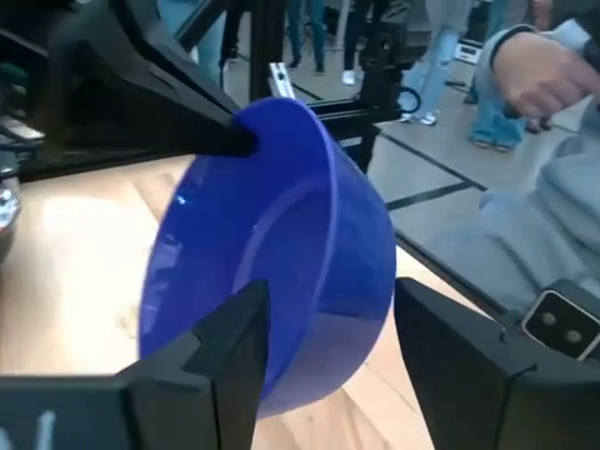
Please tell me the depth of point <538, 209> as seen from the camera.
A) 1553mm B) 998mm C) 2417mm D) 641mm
D)
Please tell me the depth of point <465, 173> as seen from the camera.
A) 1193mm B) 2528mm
B)
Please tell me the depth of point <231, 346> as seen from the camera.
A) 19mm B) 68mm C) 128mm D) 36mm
B)
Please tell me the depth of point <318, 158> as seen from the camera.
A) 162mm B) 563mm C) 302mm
A)
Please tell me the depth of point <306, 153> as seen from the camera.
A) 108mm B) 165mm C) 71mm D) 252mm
B)
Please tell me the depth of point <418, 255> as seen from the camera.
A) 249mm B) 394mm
B)
